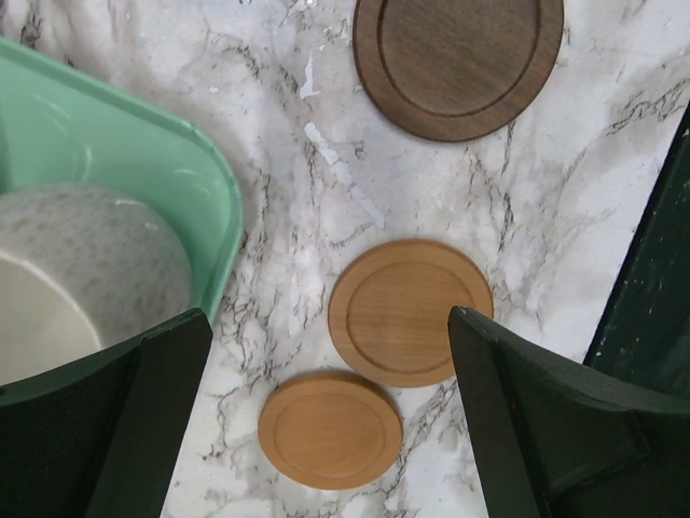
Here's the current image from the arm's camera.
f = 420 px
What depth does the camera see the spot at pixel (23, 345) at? 15.0cm
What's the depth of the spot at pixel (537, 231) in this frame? 21.7cm
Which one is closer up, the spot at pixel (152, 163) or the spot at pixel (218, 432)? The spot at pixel (152, 163)
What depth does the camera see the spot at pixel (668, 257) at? 21.9cm
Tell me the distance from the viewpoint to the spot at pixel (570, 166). 20.5cm
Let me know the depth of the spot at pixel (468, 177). 20.8cm
